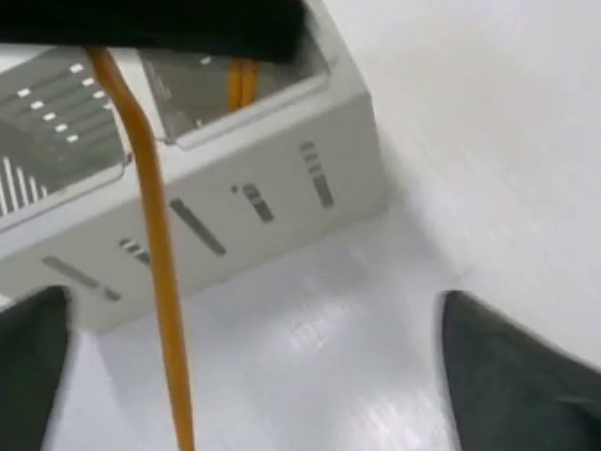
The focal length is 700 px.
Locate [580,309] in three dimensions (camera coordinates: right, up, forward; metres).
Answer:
(0.144, -0.043, 0.364)

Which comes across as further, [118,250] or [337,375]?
[337,375]

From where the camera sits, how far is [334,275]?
0.395 meters

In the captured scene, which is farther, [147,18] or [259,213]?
[259,213]

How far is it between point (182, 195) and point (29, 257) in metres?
0.071

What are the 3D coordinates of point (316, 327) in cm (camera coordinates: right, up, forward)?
(0.9, -5.6, 38.6)

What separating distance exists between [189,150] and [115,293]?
112 millimetres

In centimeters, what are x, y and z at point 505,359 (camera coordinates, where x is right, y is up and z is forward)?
(3.1, -2.0, 10.7)

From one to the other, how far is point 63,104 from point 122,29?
0.254 meters

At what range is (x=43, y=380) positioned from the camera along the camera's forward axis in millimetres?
132

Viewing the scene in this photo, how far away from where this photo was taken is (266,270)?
0.403 metres

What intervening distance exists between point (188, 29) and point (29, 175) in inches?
10.96

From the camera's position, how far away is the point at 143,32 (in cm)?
12.3

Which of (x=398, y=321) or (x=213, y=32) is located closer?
(x=213, y=32)

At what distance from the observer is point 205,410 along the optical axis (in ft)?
1.251

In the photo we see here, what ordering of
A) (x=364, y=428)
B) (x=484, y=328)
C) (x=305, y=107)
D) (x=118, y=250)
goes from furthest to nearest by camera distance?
(x=364, y=428), (x=118, y=250), (x=305, y=107), (x=484, y=328)

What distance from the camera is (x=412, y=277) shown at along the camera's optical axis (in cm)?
38.6

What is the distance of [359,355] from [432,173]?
0.112 metres

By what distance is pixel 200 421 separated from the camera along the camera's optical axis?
38.0cm

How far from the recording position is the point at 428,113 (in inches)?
16.47

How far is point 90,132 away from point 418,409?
9.12 inches

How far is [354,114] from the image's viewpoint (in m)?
0.295

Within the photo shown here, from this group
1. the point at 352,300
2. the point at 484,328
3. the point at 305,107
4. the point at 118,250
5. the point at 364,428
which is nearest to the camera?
the point at 484,328
